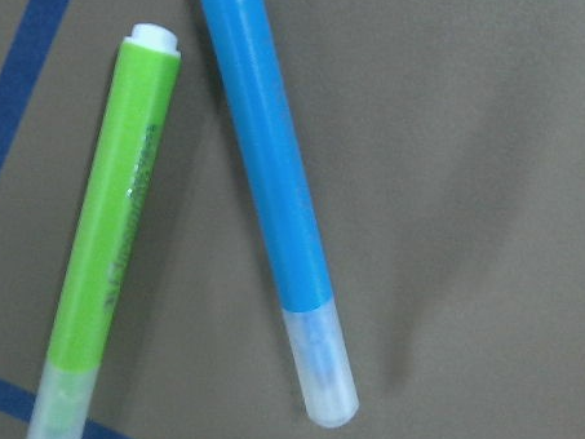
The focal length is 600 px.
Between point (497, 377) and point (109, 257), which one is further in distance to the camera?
point (497, 377)

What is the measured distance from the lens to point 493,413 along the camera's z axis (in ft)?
0.632

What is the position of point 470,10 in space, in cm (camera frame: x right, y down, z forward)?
(5.0, -5.8, 16.6)

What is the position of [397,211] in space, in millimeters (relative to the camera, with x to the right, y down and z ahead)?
(31, -3, 177)

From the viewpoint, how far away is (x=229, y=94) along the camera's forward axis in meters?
0.156

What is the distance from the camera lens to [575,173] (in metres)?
0.178

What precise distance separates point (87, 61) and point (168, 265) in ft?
0.208

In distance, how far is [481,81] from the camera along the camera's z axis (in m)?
0.171

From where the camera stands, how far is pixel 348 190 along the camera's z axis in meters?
0.175

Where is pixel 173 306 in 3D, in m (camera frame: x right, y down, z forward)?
(-0.036, 0.026, 0.180)

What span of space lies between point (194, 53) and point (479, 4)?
0.265ft

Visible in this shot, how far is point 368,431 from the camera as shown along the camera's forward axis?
19.2cm

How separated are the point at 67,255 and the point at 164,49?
0.068 meters

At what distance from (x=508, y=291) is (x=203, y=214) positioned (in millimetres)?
95

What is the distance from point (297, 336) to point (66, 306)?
65mm

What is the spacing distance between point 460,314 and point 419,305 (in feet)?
0.043

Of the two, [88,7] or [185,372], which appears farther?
[185,372]

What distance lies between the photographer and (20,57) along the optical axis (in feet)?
0.537

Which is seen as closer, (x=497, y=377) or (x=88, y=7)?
(x=88, y=7)

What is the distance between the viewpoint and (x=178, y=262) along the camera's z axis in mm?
177

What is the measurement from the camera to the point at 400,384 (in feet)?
0.621
